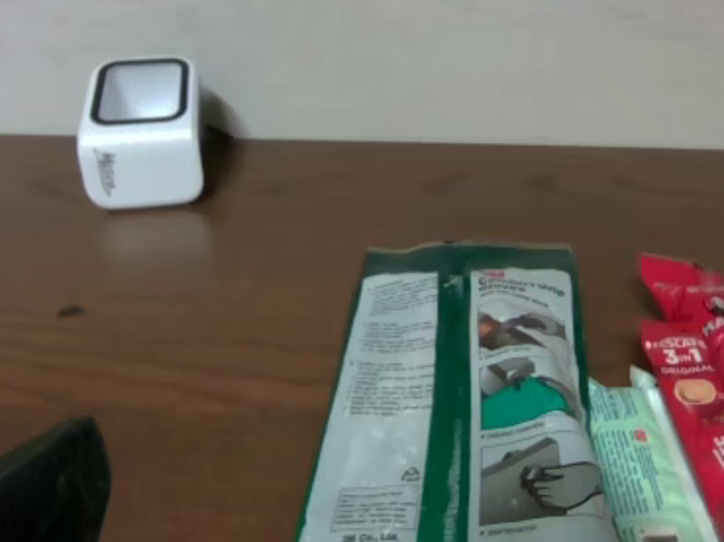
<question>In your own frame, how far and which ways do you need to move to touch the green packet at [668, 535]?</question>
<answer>96 mm to the right / 135 mm down / 103 mm forward</answer>
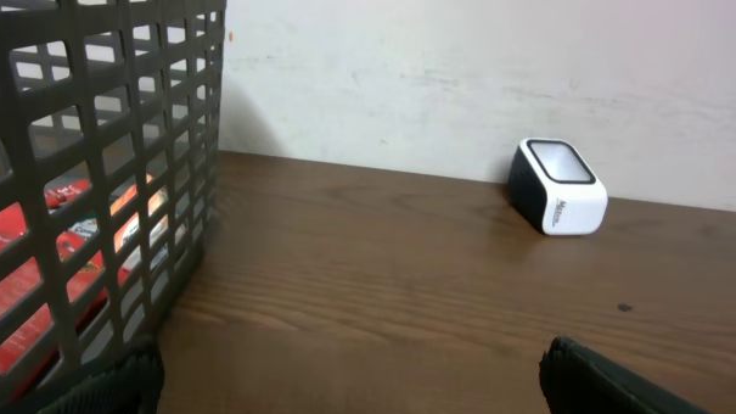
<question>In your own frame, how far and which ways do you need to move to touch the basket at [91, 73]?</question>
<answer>109 mm to the left / 55 mm up / 105 mm forward</answer>
